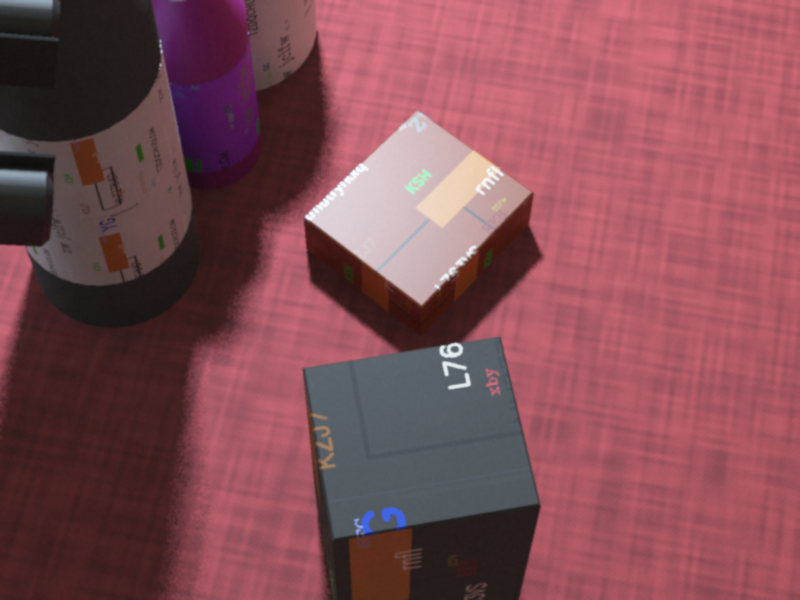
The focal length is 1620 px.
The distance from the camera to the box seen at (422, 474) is 562 millimeters.
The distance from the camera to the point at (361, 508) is 556 millimeters.
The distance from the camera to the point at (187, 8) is 665 millimeters.
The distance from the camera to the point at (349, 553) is 564 millimeters.
